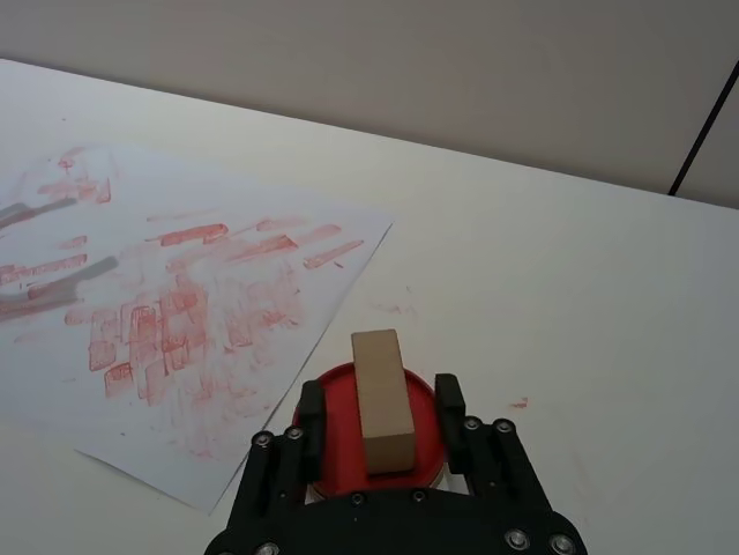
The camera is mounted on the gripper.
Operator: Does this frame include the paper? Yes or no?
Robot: yes
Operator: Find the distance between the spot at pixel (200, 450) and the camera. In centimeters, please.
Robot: about 18.8 centimetres
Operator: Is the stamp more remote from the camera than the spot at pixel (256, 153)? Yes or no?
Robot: no
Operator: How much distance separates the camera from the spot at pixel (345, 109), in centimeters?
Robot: about 38.9 centimetres
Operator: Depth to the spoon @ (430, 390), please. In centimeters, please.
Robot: not in the image
